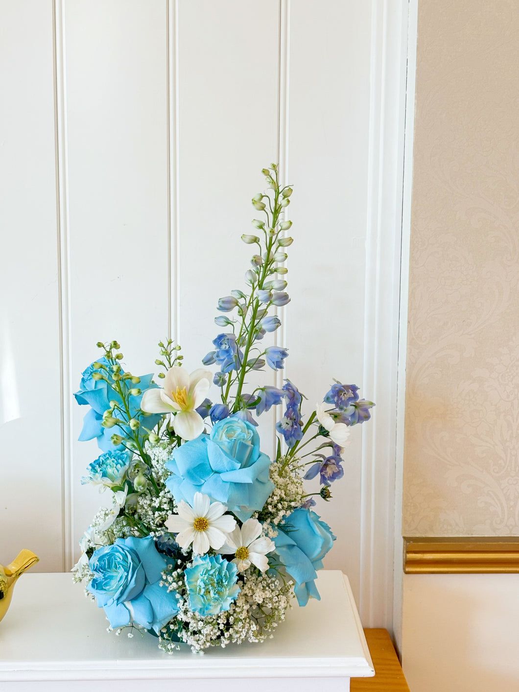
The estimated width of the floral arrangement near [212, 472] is 0.24 m.
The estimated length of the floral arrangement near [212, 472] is 0.47 m.
